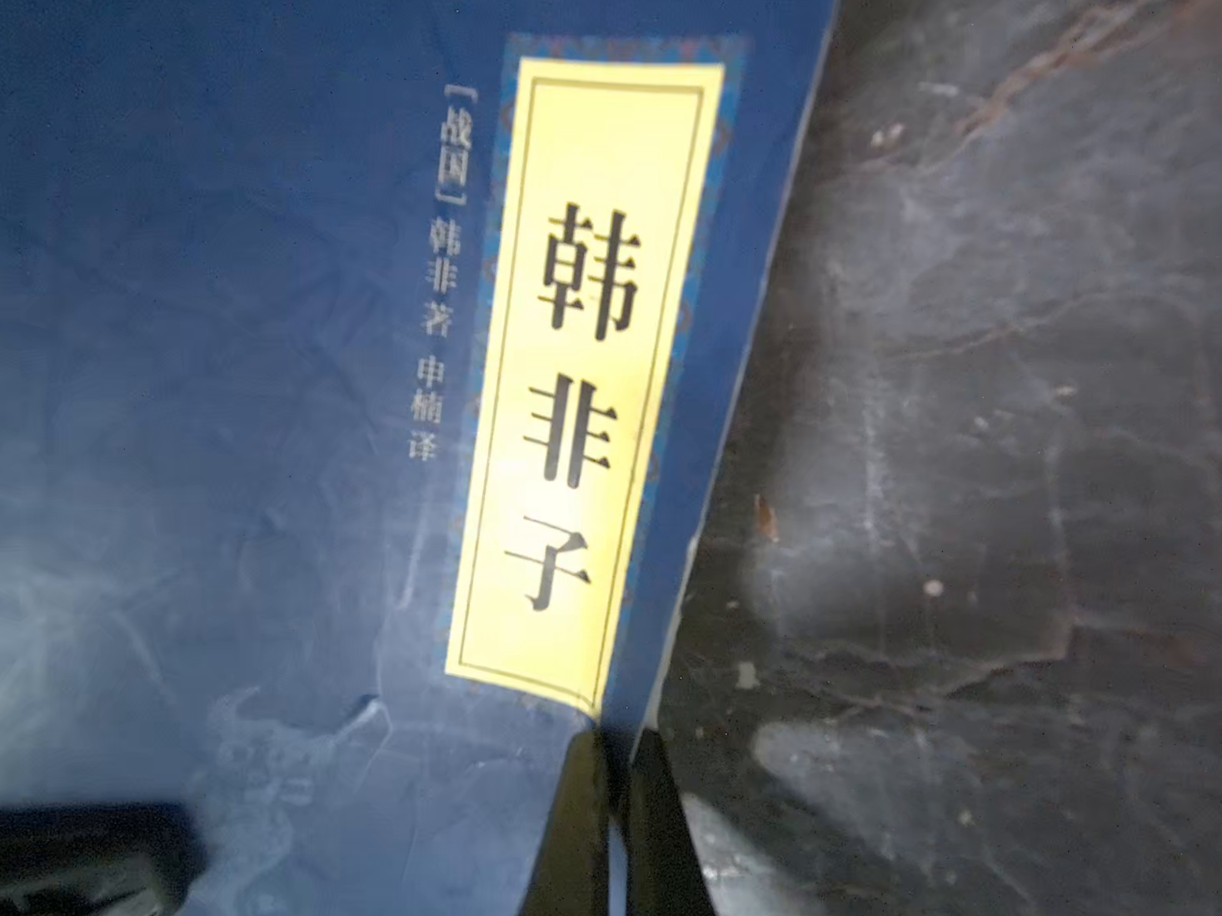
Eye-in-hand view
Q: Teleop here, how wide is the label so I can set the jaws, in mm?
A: Approx. 28 mm.
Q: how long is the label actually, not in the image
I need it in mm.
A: Approx. 93 mm.
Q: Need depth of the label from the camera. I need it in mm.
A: Approx. 85 mm.
